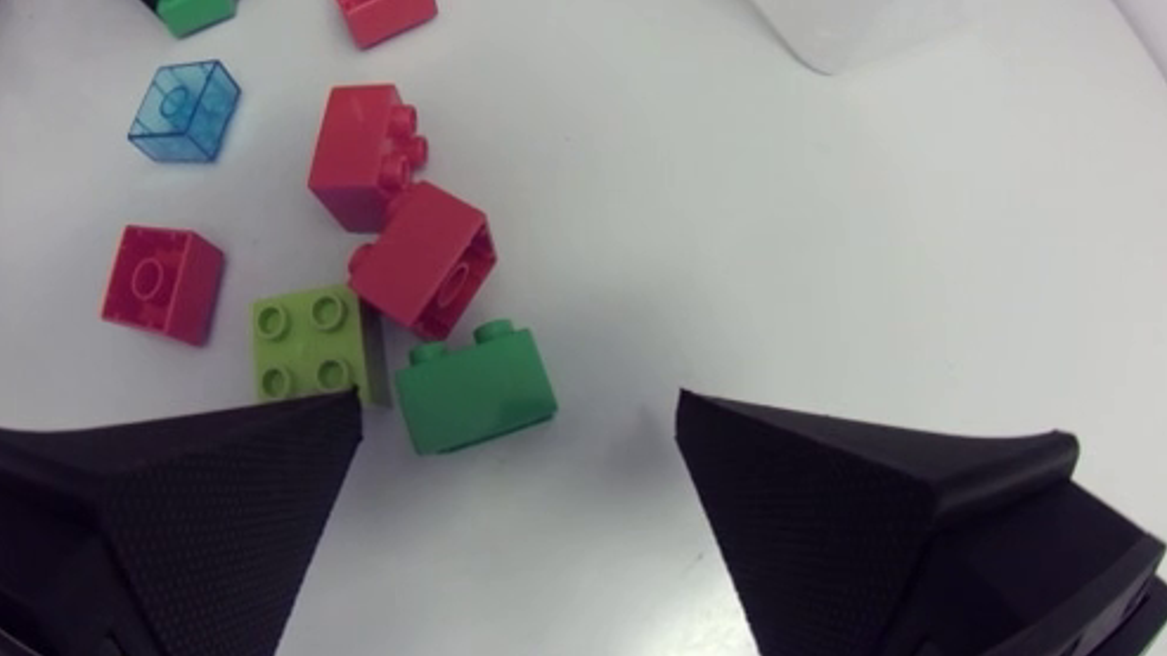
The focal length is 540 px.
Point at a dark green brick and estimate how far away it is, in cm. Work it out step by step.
Position in the image: (479, 389)
Edges: (400, 411), (544, 363)
Span in the image = √((544 - 400)² + (411 - 363)²) = 152 px
Physical span ≈ 3.3 cm
Distance from the camera = focal length · physical span / span in the image = 540 · 3.3 / 152 = 11.7 cm
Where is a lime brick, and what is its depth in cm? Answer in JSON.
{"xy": [313, 344], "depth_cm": 12.8}
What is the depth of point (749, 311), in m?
0.145
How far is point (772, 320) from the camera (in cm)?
14.4
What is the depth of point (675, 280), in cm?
14.8
